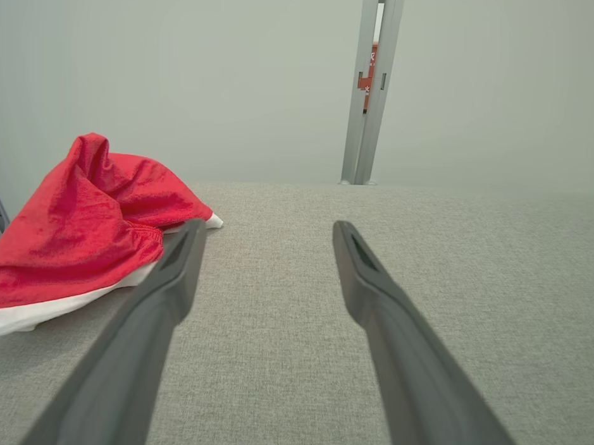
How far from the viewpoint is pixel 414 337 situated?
2.68 inches

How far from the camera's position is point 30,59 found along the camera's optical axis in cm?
60.3

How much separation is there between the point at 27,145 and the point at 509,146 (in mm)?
1213

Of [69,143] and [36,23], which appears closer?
[36,23]

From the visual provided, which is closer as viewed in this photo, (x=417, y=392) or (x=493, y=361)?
(x=417, y=392)

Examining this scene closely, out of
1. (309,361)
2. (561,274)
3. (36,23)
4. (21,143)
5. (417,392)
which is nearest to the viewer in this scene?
(417,392)

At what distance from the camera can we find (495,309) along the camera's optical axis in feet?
0.90

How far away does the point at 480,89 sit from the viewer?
2.385 feet

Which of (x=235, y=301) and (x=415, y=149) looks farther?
(x=415, y=149)

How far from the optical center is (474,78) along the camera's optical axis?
0.71m

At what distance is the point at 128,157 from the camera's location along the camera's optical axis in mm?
292

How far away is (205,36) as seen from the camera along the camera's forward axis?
0.62m

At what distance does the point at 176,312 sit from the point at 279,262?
0.23 metres

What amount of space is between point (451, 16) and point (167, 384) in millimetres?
802

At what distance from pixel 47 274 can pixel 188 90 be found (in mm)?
589

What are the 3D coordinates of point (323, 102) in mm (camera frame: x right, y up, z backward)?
(61, 279, -717)

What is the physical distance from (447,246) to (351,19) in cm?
53.2

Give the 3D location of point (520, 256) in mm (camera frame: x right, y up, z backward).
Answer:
(226, -34, -339)

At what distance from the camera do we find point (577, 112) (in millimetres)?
768

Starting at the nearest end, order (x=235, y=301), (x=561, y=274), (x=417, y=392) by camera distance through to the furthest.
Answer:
(x=417, y=392) → (x=235, y=301) → (x=561, y=274)

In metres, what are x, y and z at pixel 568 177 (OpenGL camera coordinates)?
(0.700, 0.118, -0.858)

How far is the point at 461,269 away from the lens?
31.4 centimetres

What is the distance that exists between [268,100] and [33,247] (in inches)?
23.83
